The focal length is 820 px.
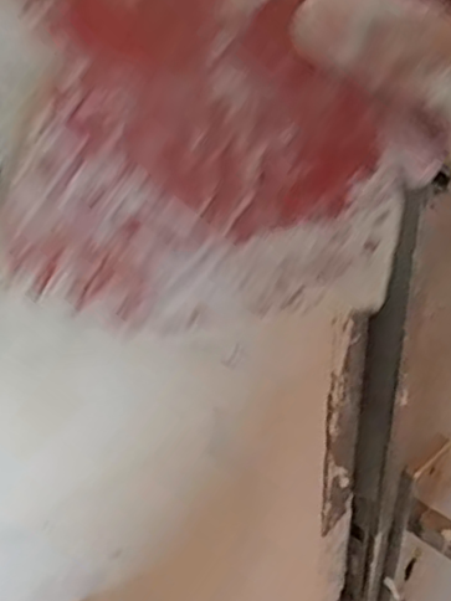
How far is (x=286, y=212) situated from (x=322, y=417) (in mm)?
266

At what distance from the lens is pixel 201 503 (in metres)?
0.436

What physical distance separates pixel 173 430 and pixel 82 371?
79 millimetres

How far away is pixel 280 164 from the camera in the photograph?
0.805ft

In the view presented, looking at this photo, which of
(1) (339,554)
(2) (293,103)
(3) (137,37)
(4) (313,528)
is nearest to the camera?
(3) (137,37)

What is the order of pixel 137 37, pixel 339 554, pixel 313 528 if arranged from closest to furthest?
1. pixel 137 37
2. pixel 313 528
3. pixel 339 554

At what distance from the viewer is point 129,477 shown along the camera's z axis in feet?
1.216

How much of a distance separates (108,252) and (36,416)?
0.323 feet

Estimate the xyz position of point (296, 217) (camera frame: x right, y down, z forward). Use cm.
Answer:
(2.2, -2.5, 25.5)

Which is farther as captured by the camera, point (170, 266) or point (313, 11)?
point (170, 266)

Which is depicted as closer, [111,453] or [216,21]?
[216,21]

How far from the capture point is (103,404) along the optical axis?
0.329 metres

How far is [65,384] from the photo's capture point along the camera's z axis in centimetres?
30.9

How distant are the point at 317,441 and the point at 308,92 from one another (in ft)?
1.033

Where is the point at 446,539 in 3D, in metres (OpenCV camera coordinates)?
(0.171, 0.185, 0.609)

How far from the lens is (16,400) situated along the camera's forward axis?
11.71 inches

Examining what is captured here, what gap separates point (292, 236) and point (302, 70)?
0.052 metres

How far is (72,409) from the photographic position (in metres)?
0.319

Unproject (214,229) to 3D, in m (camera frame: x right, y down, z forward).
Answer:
(-0.003, -0.021, 0.248)

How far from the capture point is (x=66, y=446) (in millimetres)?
331

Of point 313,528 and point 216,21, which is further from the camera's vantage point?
point 313,528

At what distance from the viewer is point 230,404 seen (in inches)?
15.84

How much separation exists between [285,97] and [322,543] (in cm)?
43.1
